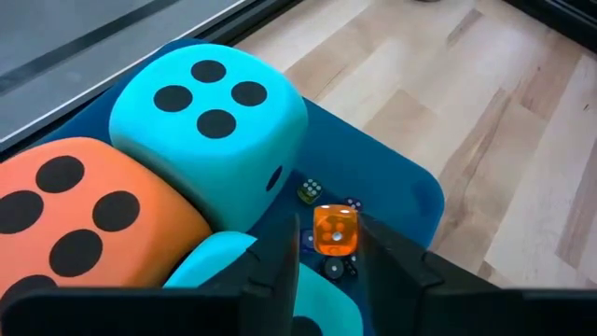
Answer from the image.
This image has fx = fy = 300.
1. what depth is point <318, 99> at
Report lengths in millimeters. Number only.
265
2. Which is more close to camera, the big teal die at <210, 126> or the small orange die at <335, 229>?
small orange die
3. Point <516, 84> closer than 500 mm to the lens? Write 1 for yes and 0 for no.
1
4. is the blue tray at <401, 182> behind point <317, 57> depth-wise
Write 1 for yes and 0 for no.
0
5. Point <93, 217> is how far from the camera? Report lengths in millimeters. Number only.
115
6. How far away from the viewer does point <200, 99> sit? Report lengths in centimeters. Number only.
14.3
